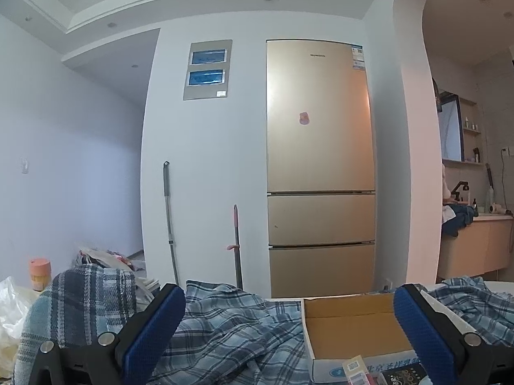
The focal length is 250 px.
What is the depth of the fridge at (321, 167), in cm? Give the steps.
Actual size ~ 52.0 cm
Edge pixels: (267, 169), (374, 167)
Apparent size = sqrt((374 - 267)**2 + (169 - 167)**2) = 107 px
Depth = focal length * actual size / apparent size = 250 * 52.0 / 107 = 121.5 cm
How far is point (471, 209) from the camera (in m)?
1.286
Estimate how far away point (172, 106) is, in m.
1.555
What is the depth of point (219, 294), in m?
0.443
